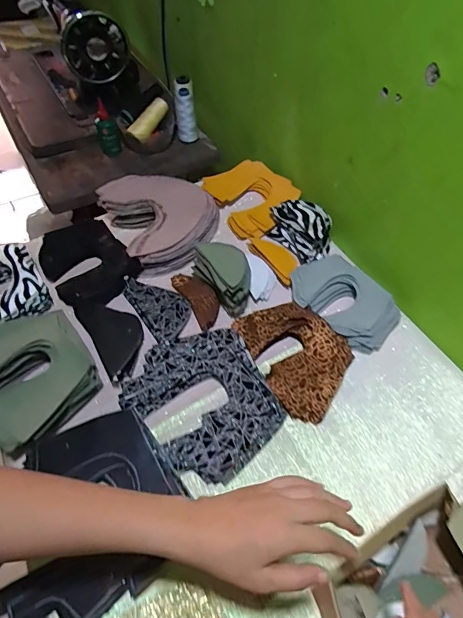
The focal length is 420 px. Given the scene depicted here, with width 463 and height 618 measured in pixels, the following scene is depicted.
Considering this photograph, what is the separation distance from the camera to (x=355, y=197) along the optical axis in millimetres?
665

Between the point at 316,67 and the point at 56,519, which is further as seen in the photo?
the point at 316,67

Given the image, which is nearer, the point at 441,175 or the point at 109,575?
the point at 109,575

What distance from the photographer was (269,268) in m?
0.727

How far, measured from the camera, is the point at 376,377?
1.984 feet

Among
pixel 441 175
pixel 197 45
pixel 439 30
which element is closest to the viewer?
pixel 439 30

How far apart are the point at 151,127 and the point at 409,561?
88.7cm

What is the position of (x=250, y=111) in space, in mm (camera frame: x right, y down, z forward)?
(43, -440, 917)

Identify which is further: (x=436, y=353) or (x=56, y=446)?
(x=436, y=353)

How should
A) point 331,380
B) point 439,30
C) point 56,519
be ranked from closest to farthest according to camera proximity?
point 56,519
point 439,30
point 331,380

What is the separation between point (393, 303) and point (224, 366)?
286 millimetres

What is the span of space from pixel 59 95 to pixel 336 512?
107.8cm

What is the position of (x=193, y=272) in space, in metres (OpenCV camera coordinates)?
(-0.065, -0.064, 0.726)

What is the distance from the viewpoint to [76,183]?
92.8 centimetres

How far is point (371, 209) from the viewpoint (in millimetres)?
643

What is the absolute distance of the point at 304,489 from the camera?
37.0 centimetres

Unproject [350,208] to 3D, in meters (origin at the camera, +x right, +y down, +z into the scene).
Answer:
(0.203, -0.170, 0.692)

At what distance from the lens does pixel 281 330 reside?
62.3 cm

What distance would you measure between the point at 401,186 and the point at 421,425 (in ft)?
1.088

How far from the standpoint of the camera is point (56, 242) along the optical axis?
723mm

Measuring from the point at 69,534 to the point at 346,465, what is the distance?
1.116 feet

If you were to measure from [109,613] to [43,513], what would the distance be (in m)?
0.196

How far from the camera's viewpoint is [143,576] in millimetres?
448
